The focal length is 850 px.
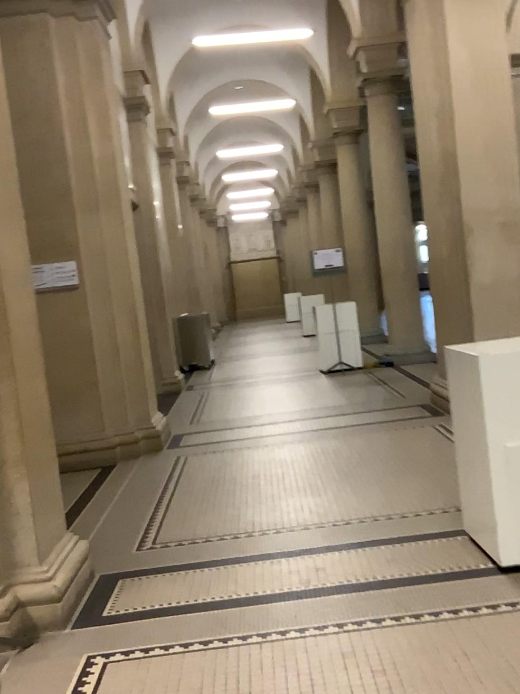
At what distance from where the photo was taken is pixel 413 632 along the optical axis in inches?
130

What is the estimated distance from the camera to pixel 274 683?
3.00m

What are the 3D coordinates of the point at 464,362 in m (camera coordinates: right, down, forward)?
(0.94, 0.07, 3.85)

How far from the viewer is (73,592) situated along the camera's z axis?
3931 millimetres

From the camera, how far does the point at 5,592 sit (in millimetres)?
3703

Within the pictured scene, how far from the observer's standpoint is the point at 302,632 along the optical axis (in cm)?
342

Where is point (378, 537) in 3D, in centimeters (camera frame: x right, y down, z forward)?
(63, 101, 448)

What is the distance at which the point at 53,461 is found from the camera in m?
4.19

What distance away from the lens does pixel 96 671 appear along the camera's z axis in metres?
3.27

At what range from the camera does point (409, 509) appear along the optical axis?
4.86m

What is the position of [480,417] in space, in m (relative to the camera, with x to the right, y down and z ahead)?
(1.00, 0.32, 3.82)

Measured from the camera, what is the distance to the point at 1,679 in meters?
3.30
